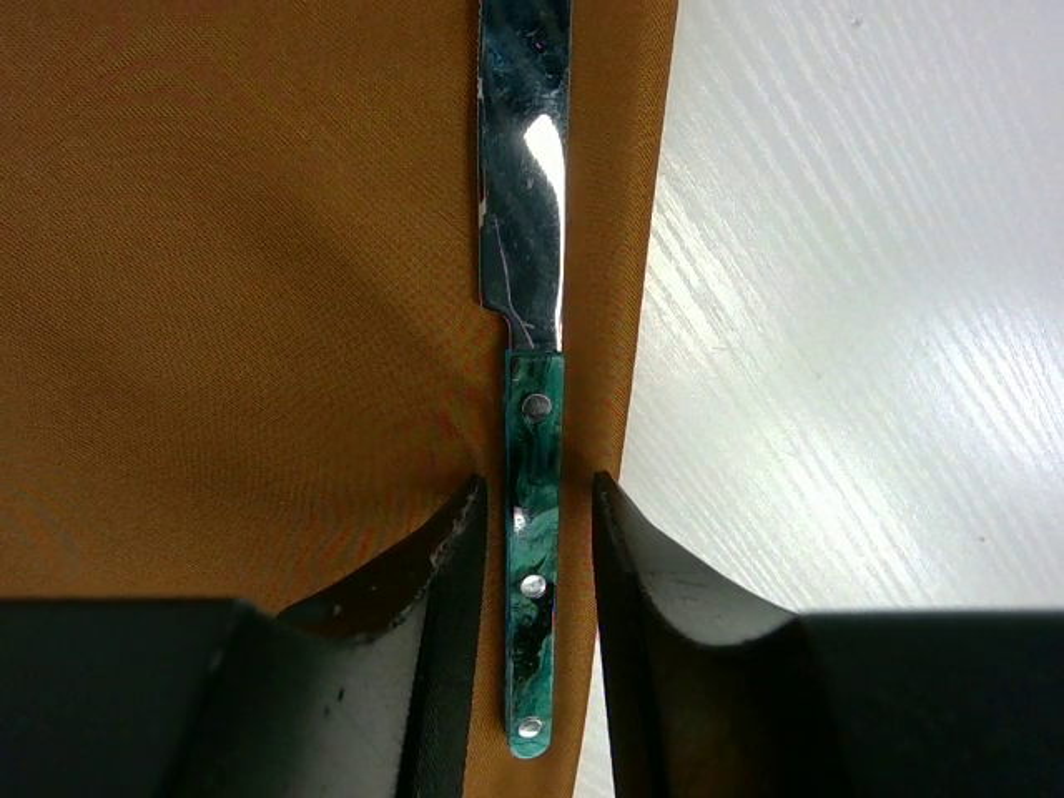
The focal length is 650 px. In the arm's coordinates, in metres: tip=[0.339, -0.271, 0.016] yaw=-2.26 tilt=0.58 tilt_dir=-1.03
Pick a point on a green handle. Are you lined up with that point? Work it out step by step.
Green handle: at (534, 482)
Where the gripper would land: (534, 483)
Error right in the image ≈ 0.000 m
Error up in the image ≈ 0.001 m
Image right, in the arm's axes = (cos(yaw), sin(yaw)) = (cos(-2.26), sin(-2.26)) = (-0.636, -0.772)
Image up, in the arm's axes = (-sin(yaw), cos(yaw)) = (0.772, -0.636)
Move = error right × image right + error up × image up = 0.000 × (-0.636, -0.772) + 0.001 × (0.772, -0.636) = (0.001, -0.001) m
Target = tip + move = (0.339, -0.271) + (0.001, -0.001) = (0.340, -0.272) m
Distance to move = √(0.001² + (-0.001)²) = 0.001 m
Lined up (within 0.02 m)? 0.001 < 0.02, so yes
